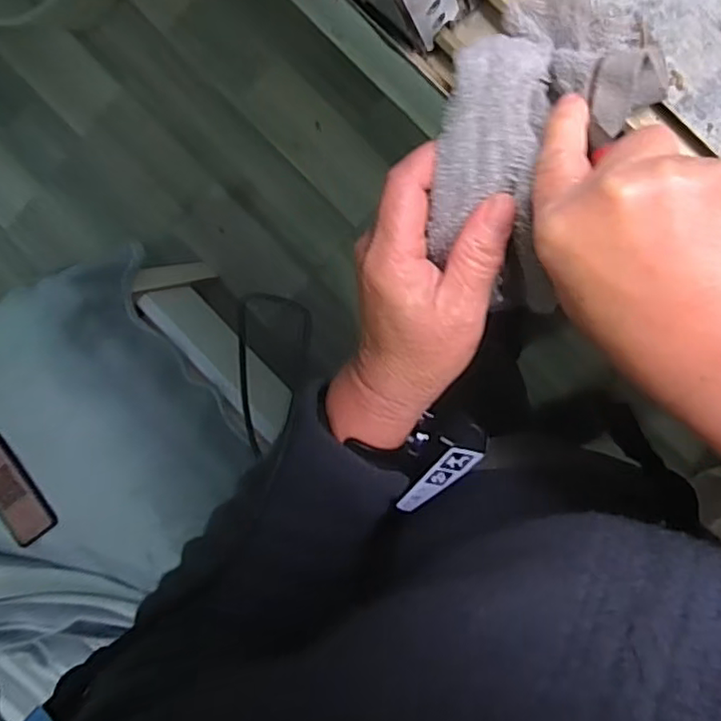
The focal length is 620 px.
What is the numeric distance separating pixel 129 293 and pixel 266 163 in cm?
42.9

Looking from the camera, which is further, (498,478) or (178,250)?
(178,250)

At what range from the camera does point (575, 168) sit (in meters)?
0.236

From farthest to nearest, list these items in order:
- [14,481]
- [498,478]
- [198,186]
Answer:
[198,186] > [14,481] > [498,478]

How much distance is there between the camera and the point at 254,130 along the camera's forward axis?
4.320ft

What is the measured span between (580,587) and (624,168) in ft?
0.492

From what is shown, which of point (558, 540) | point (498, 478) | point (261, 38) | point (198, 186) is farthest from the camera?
point (198, 186)

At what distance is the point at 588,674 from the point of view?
203 millimetres

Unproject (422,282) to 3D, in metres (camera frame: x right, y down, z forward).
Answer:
(0.029, -0.037, 0.276)

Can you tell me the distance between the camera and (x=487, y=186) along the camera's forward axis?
0.263 m

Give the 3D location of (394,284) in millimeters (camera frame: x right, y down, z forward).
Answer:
(16, -35, 272)

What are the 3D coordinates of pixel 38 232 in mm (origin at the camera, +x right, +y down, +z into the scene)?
(-732, -309, 1493)

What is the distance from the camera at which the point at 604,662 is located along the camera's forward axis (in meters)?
0.205

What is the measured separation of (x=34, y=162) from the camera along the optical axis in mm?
1484

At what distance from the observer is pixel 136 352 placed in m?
0.984

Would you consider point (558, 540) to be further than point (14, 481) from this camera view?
No

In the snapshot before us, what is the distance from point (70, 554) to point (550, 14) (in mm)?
960

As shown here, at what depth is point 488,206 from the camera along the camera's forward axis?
0.855 ft

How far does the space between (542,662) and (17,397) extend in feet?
3.078

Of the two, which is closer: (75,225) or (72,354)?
(72,354)

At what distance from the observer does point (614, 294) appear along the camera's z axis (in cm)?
21.0

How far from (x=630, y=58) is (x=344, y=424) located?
21.8 cm

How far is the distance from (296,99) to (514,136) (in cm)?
110.6
